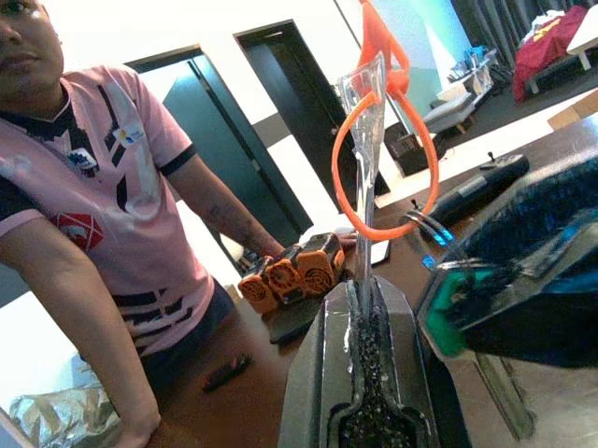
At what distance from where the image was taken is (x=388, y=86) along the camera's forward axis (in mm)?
106

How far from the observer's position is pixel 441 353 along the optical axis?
0.08 metres

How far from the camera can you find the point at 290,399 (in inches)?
2.82

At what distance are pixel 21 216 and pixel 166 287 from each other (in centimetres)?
31.5

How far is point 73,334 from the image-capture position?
21.73 inches

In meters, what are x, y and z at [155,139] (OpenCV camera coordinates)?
(-0.288, -0.163, 0.737)

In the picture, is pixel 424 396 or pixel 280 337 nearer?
pixel 424 396

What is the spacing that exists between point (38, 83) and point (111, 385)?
0.47 meters

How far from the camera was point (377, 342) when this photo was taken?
77 mm

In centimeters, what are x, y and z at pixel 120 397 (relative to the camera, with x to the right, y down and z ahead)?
(-26.7, 25.5, 54.6)

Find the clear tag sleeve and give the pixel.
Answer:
(363, 122)

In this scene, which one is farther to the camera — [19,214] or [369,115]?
[19,214]

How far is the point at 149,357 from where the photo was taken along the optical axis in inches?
31.91

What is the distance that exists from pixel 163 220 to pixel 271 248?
0.24m

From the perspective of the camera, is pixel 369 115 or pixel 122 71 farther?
pixel 122 71

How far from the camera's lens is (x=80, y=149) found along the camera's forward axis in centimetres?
64.3

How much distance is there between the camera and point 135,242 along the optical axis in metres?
0.72

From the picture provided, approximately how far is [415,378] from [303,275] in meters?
0.59
